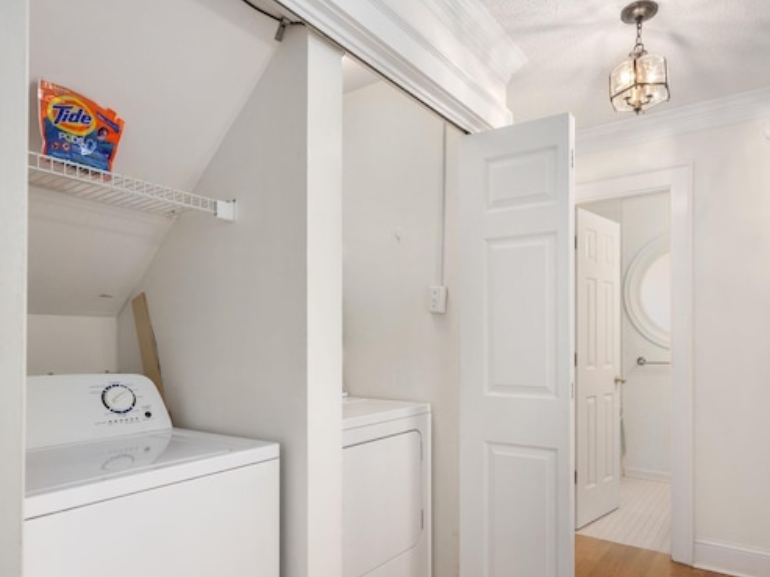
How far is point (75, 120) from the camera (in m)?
1.299
